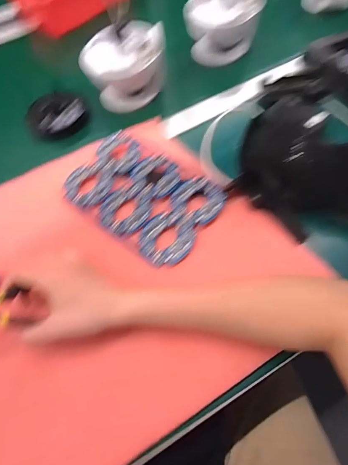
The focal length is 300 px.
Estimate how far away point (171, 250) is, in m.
0.374
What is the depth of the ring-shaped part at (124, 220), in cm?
40.1
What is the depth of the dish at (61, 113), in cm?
50.8
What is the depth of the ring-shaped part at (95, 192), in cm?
42.1
